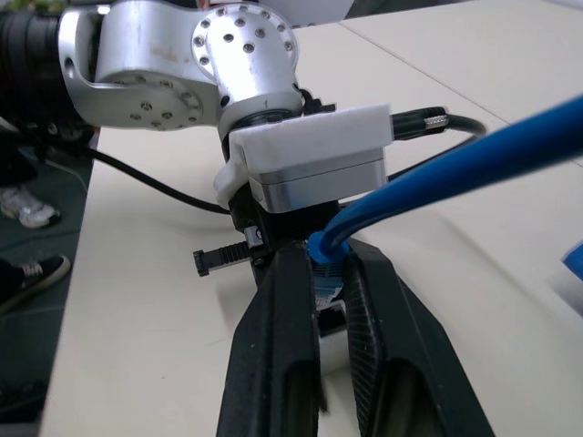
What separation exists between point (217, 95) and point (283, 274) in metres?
0.133

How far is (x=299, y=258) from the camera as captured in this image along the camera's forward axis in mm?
83

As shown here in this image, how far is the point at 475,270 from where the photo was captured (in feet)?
0.725

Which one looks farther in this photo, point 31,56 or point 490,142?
point 31,56

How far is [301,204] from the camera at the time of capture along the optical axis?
4.41 inches

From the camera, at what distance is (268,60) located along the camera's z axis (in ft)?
0.569

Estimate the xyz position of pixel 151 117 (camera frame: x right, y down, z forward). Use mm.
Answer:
(-73, -55, 195)

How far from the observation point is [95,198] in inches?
11.62

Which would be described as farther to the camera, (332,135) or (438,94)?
(438,94)

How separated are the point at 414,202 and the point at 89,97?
0.599 ft

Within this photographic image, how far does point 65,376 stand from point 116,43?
0.569 ft

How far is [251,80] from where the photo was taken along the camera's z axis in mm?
169

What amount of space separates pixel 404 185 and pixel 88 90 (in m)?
0.177

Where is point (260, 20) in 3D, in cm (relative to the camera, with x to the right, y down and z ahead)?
(-1.4, -10.0, 18.1)

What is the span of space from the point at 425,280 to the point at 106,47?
0.706 ft

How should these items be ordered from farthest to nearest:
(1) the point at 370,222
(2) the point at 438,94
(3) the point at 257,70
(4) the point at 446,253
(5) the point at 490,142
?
(2) the point at 438,94, (4) the point at 446,253, (3) the point at 257,70, (1) the point at 370,222, (5) the point at 490,142

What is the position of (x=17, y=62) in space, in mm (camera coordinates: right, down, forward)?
(-133, -77, 175)

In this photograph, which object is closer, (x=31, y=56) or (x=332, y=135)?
(x=332, y=135)

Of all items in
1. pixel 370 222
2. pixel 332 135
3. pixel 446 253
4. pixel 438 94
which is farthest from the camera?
pixel 438 94

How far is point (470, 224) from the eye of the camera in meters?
0.248

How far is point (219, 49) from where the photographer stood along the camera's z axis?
0.570 feet

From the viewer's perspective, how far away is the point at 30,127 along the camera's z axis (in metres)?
0.200

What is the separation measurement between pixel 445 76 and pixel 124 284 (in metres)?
0.410
